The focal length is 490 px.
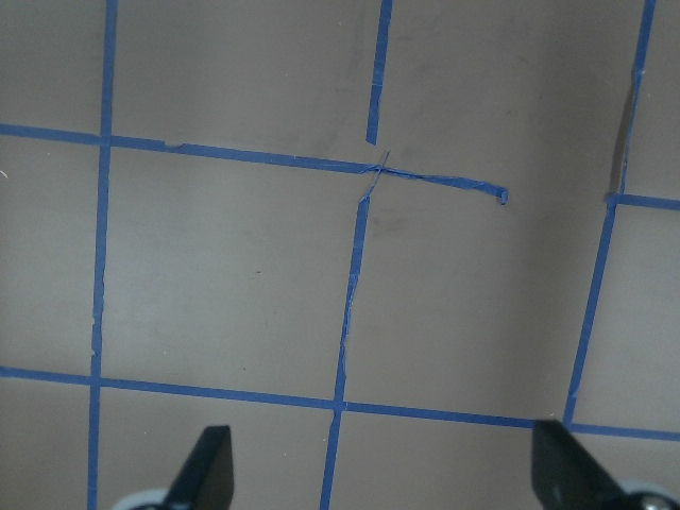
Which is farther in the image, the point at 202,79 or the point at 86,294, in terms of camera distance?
the point at 86,294

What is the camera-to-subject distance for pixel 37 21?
43.6 cm

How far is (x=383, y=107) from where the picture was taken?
0.45 meters

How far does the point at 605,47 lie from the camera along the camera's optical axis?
0.45 m

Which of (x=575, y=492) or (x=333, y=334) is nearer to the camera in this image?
(x=575, y=492)

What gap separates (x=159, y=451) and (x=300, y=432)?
5.75 inches

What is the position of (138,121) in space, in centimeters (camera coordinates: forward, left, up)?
(45.2, 18.6, 12.4)

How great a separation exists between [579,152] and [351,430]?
35.3 centimetres

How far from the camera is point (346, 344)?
491 millimetres

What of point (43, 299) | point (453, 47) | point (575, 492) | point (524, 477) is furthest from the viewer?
point (524, 477)

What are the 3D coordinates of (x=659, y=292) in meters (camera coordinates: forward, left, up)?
(0.487, -0.315, -0.036)

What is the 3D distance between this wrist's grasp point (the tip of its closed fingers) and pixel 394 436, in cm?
37.3

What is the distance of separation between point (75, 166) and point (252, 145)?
0.543 feet

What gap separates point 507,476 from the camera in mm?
518

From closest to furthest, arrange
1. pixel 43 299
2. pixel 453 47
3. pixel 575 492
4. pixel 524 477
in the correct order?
pixel 575 492, pixel 453 47, pixel 43 299, pixel 524 477

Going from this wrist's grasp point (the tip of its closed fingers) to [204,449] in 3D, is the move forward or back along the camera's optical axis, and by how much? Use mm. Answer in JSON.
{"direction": "back", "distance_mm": 32}

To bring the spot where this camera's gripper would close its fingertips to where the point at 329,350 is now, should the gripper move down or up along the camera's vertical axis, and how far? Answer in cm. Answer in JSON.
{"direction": "down", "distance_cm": 3.5}

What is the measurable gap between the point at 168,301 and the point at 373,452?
259 millimetres

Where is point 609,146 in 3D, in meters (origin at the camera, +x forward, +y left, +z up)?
(0.462, -0.252, 0.104)

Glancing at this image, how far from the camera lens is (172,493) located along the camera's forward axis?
111 millimetres

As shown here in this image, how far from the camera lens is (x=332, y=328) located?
0.49 m

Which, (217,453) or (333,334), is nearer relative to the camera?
(217,453)

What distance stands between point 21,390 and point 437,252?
437 mm

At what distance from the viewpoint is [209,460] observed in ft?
0.41

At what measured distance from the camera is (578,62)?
44.9 cm

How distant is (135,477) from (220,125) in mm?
370

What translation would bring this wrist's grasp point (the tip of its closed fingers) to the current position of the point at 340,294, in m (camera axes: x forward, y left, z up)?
(0.322, 0.013, 0.021)
